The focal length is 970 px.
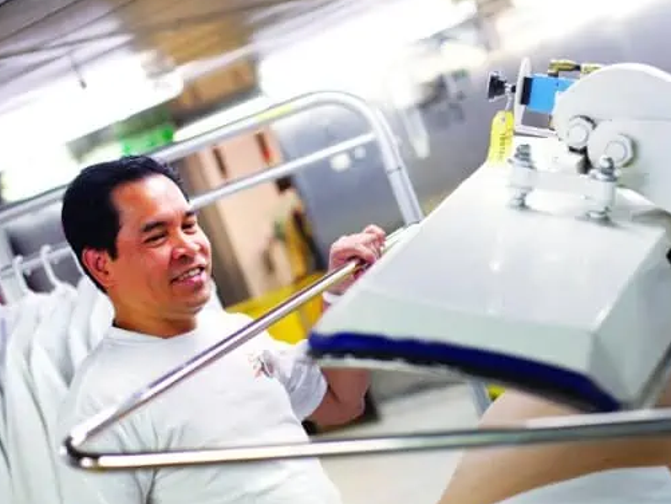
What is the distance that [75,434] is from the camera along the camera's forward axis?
1.06 metres

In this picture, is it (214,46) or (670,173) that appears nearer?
(670,173)

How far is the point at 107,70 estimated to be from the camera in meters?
2.83

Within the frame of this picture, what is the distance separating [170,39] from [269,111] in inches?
27.7

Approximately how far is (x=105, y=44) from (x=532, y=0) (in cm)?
333

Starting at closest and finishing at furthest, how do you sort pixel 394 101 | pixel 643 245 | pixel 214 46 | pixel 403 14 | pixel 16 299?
pixel 643 245 < pixel 16 299 < pixel 214 46 < pixel 403 14 < pixel 394 101

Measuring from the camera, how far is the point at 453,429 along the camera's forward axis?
82 centimetres

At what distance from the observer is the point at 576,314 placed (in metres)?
0.98

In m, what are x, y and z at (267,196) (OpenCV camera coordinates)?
(-0.41, -0.33, 5.85)

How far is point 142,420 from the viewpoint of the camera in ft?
5.75

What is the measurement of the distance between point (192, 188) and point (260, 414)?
13.5 ft

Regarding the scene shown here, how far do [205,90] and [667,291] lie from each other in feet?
11.6

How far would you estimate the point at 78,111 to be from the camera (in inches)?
129

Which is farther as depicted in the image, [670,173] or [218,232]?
[218,232]

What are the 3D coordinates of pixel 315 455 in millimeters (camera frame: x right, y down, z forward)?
(-18, 178, 849)

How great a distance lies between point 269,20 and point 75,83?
0.63 meters

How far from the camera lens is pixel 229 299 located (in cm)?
590

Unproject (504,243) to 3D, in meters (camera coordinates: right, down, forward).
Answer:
(0.20, -0.01, 1.13)

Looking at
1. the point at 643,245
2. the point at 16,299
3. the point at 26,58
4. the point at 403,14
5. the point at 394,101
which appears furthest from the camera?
the point at 394,101

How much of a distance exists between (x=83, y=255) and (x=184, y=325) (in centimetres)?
23

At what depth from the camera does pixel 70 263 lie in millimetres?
4660

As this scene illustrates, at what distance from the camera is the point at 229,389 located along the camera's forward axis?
1825 mm
